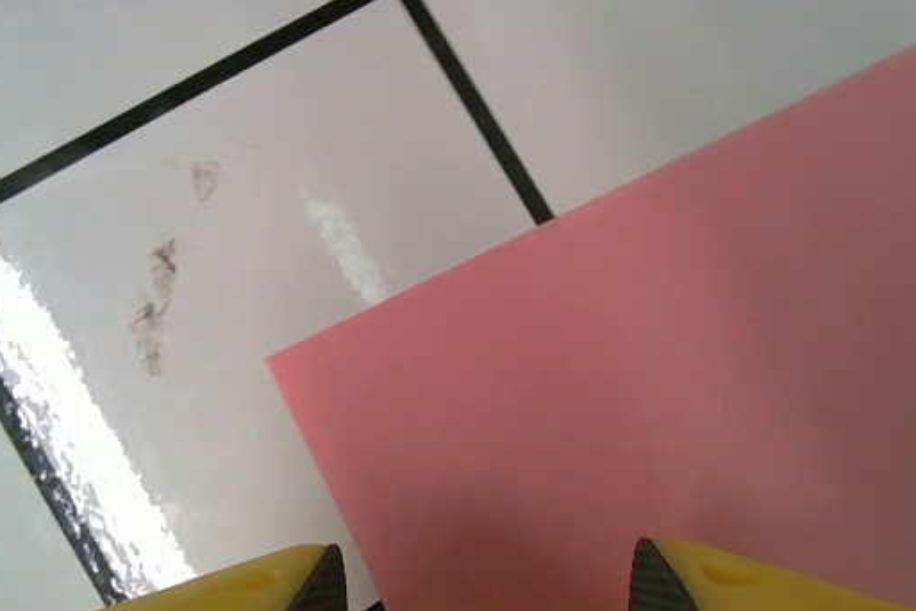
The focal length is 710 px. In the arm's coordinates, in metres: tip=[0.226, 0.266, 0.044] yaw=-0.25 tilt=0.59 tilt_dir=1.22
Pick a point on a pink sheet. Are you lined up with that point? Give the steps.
Pink sheet: pixel (770, 352)
Spot straight below the gripper: (475, 534)
Offset right in the picture ≈ 0.056 m
Offset up in the picture ≈ 0.032 m
Picture right, in the arm's axes = (cos(yaw), sin(yaw)) = (cos(-0.25), sin(-0.25)) = (0.969, -0.247)
Picture up, in the arm's axes = (-sin(yaw), cos(yaw)) = (0.247, 0.969)
Move = offset right · picture right + offset up · picture up = 0.056 · (0.969, -0.247) + 0.032 · (0.247, 0.969) = (0.062, 0.017) m
New position = tip + move = (0.226, 0.266) + (0.062, 0.017) = (0.288, 0.283) m
Length of the move = √(0.062² + 0.017²) = 0.064 m
Lined up (within 0.02 m)? 0.064 ≥ 0.02, so no
